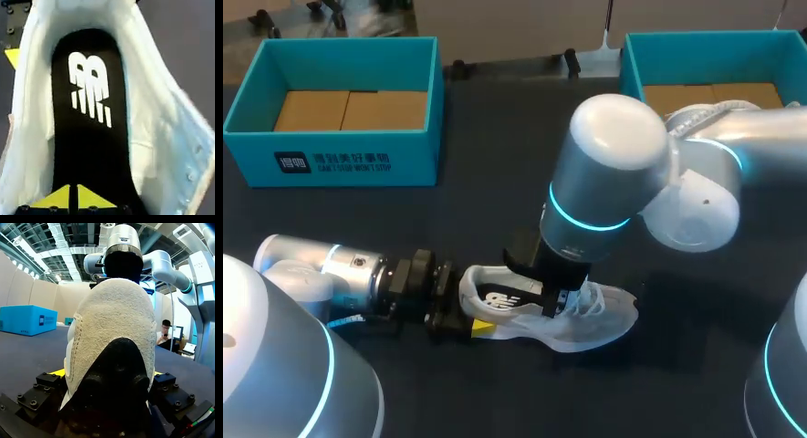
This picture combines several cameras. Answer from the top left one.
the depth at the black insole at pixel <85, 129> in centimetres?
14.9cm
camera to the point at <78, 99> distance pls
Measure in centimetres.
15.1cm
Depth-wise, which is further back, the point at <194, 178> or the point at <52, 74>?
The point at <52, 74>
Straight-line distance, the black insole at pixel <85, 129> to the point at <148, 87> in centimetres?
5.7cm
Depth order question: does the point at <148, 87> come after the point at <207, 114> going away from the camera?
No
How much distance lies between the point at <165, 41> and the point at <78, 99>, point to point in centimetres?
12.8cm
camera to the point at <59, 28> distance pls
Measure in centimetres.
13.3cm
What's the z-distance of the point at <165, 41> from the camera in centimetres?
21.4cm
